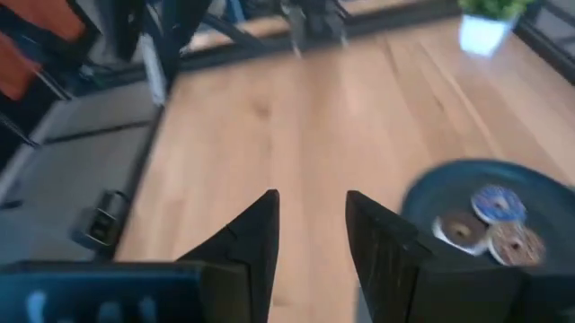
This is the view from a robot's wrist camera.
**Question:** Please report the up or down distance, in the wrist camera image, between the gripper's pointing line and the chocolate donut seen at x=516, y=243. Answer in cm.
**Answer:** down 12.8 cm

**Question:** gripper pushed 40 cm where it points... still short of the chocolate donut seen at x=516, y=243? Yes or no?
**Answer:** no

**Question:** How much left-right adjustment before the fingers are lined up with the dark plate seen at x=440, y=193 in cm?
**Answer:** right 18.2 cm

**Question:** Along the viewing direction, how far away is the dark plate in cm?
**Answer:** 36.1 cm

